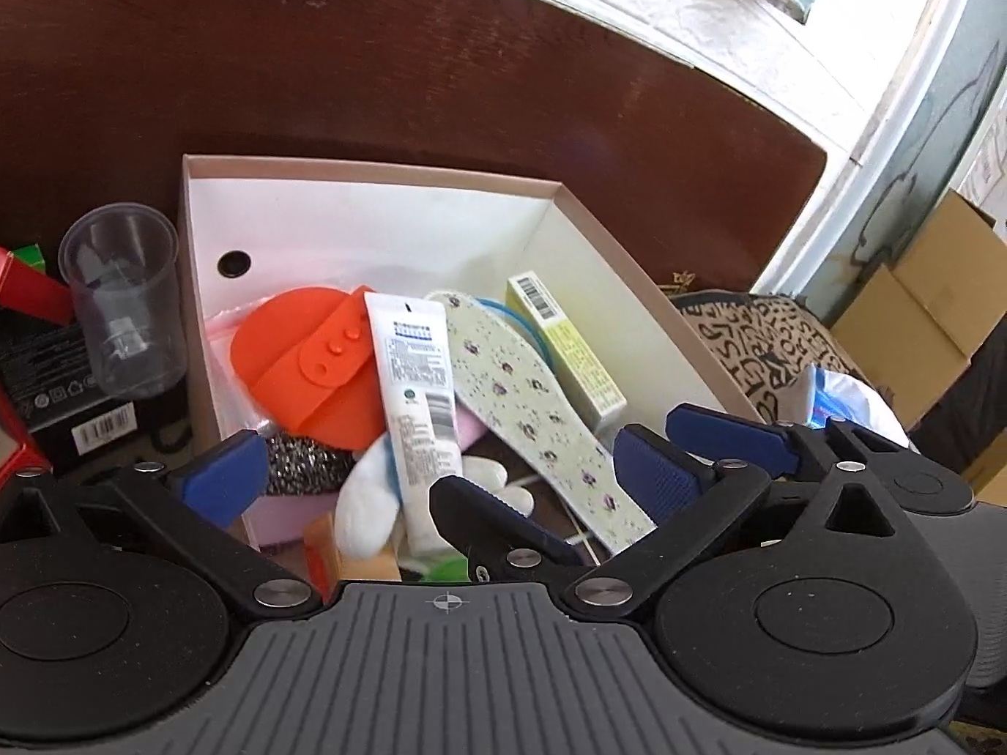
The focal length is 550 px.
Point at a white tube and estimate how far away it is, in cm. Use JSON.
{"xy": [417, 384], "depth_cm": 26.3}
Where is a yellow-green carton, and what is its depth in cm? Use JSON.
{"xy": [567, 348], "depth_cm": 34.1}
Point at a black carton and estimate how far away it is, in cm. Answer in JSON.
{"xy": [56, 384], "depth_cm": 21.4}
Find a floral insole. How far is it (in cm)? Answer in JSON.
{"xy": [524, 392], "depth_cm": 30.6}
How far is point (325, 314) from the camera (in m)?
0.296
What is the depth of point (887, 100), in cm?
62.2
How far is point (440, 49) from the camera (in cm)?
29.3
